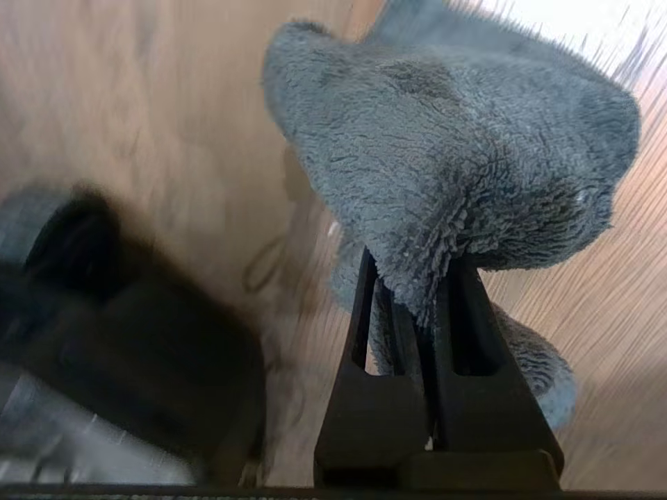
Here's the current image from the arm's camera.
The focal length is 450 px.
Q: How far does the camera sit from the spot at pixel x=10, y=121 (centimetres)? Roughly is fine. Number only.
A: 50
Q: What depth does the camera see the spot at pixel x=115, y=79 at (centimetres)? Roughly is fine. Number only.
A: 45
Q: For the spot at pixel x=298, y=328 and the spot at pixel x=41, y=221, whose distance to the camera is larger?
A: spot at pixel x=298, y=328
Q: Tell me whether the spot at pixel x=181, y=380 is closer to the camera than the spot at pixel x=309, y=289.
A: Yes.
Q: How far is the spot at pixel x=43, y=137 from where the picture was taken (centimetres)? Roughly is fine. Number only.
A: 50
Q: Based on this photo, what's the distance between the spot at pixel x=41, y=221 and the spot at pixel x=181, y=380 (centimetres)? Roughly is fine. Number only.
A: 20
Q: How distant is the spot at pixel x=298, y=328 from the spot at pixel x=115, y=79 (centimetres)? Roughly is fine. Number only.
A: 33
